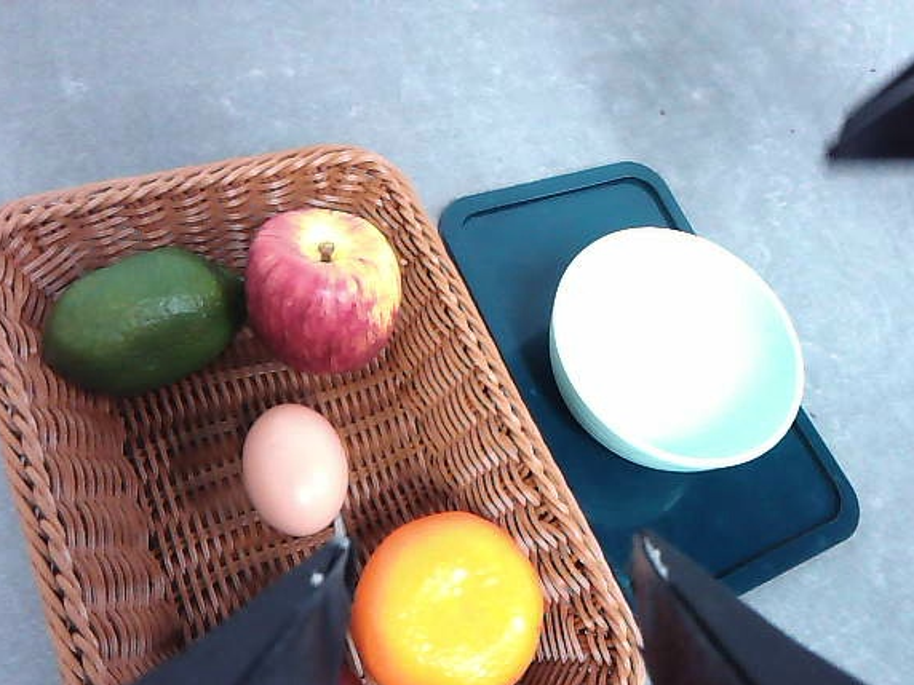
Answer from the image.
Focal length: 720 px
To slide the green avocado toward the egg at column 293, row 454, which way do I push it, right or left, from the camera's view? Right
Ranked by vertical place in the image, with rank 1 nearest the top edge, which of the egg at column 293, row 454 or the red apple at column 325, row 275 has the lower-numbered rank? The red apple
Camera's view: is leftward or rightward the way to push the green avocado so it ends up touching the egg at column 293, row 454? Rightward
